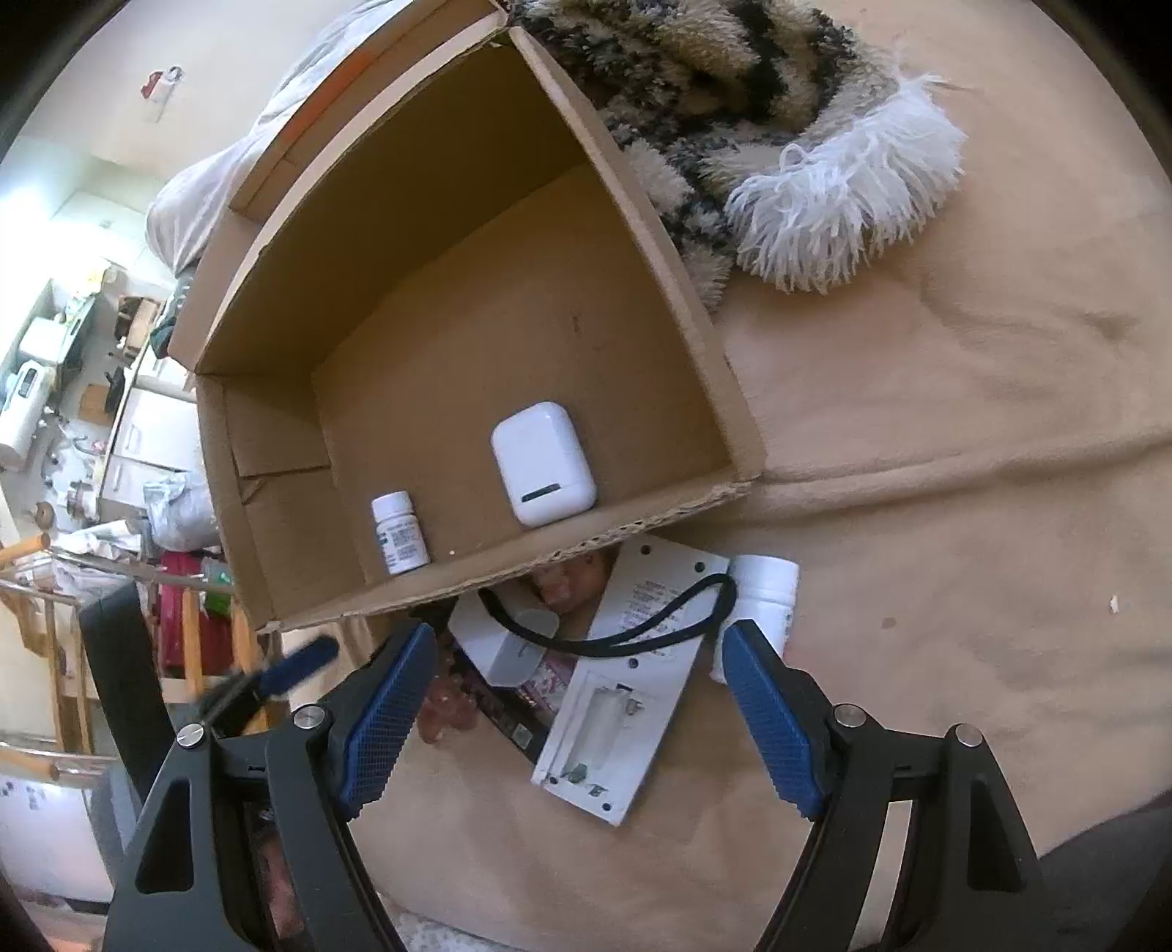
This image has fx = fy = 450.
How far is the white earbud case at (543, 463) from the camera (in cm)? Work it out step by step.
True size ≈ 4.1 cm
Endpoints: (501, 478), (583, 450)
Size in the image = √((583 - 501)² + (478 - 450)²) = 87 px
Distance = focal length · true size / size in the image = 450 · 4.1 / 87 = 21.2 cm
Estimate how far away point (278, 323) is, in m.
0.215
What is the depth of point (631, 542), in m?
0.180
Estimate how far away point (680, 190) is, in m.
0.169
